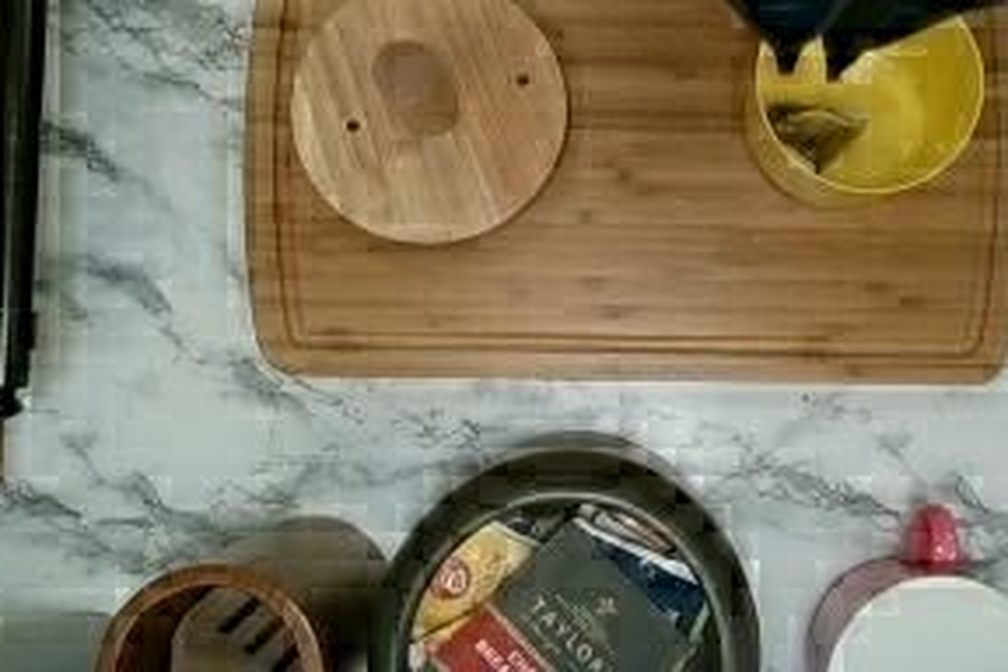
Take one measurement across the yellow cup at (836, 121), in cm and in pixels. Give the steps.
Actual size ~ 11.0 cm
Opposite edges: (751, 134), (983, 99)
Size in pixels = sqrt((983 - 751)**2 + (134 - 99)**2) = 235 px
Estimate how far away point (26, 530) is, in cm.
57.7
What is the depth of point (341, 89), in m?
0.563
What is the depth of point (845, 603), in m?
0.532
